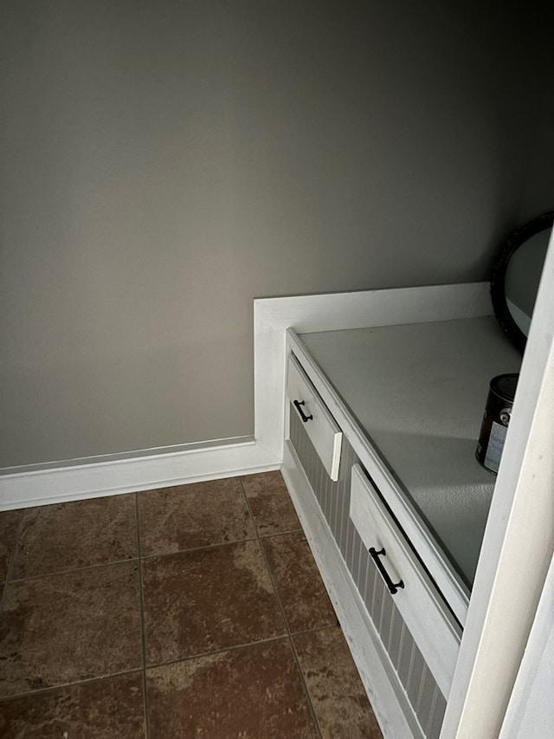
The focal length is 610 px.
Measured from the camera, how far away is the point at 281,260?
1.70m

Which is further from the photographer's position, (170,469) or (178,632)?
(170,469)

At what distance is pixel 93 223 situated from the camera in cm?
154

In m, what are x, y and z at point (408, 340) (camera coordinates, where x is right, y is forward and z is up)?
(0.37, 1.73, 0.08)

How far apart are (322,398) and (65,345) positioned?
720mm

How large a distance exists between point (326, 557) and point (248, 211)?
0.93 metres

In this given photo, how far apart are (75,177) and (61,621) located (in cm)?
108

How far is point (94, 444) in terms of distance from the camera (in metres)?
1.82

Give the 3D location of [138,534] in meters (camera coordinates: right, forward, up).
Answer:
(-0.40, 1.74, -0.47)

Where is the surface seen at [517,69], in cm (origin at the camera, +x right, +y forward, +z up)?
(62, 158, 78)

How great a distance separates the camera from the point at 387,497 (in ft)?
3.76

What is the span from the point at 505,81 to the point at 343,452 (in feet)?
3.48

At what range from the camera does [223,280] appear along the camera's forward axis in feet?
5.54

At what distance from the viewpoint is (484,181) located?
5.64 ft

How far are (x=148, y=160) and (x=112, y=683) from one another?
1215mm

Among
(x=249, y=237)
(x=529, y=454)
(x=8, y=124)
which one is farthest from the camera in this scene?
(x=249, y=237)

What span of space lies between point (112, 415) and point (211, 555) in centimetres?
50

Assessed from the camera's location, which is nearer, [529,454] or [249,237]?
[529,454]

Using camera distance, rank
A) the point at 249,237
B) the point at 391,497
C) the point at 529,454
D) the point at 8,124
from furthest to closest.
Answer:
1. the point at 249,237
2. the point at 8,124
3. the point at 391,497
4. the point at 529,454

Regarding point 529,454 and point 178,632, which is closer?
point 529,454

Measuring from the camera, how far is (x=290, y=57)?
1468 millimetres

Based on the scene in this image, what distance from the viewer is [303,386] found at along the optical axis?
1662mm

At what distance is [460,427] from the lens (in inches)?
52.5
